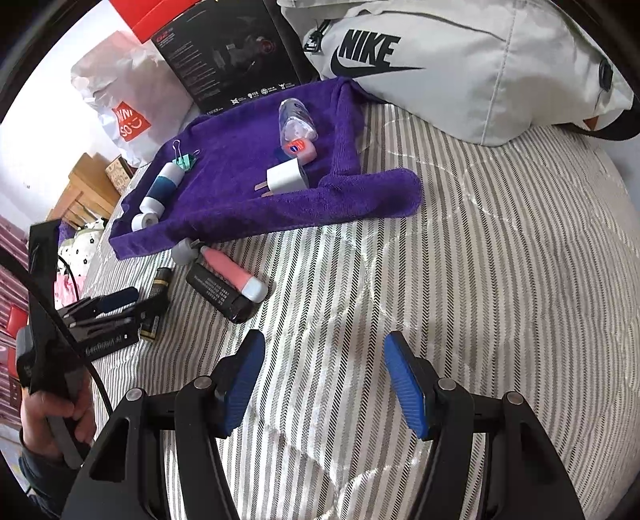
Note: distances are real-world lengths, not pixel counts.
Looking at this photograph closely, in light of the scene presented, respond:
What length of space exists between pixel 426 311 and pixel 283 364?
96mm

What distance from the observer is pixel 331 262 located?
17.1cm

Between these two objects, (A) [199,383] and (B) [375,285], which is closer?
(A) [199,383]

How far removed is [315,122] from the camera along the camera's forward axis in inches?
9.59

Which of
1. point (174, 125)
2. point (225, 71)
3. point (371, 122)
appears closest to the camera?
point (371, 122)

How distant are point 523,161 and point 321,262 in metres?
0.214

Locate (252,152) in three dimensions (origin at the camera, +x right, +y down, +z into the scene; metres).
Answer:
(-0.086, -0.140, 0.256)

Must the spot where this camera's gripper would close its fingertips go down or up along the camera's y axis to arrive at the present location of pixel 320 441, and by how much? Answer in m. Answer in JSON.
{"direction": "down", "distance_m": 0.065}

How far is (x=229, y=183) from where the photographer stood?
0.242m

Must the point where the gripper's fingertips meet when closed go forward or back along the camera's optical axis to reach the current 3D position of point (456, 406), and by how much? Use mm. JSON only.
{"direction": "back", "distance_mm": 69}

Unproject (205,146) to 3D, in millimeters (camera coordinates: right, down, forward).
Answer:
(-182, -192, 308)

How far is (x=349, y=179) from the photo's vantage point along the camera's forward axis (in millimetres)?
143

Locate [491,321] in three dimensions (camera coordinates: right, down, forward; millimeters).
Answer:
(101, 30, 124)

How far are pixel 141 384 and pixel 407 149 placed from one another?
34.3 cm

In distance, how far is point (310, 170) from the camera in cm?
21.1

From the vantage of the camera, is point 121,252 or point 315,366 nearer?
point 315,366

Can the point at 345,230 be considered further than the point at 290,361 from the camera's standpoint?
Yes

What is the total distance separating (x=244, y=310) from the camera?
0.168m

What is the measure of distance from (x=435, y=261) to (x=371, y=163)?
107 mm

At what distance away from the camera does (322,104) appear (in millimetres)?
247

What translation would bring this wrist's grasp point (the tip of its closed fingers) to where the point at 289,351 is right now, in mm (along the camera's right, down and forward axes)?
(-25, 15, 24)

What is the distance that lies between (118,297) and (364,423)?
267 mm

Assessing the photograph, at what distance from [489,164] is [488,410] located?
201 mm

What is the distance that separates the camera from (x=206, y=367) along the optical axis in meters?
0.163

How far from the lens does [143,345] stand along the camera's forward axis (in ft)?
0.633

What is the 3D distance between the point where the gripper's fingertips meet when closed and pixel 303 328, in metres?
0.032

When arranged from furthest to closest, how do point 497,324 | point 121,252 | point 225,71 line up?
point 225,71 → point 121,252 → point 497,324
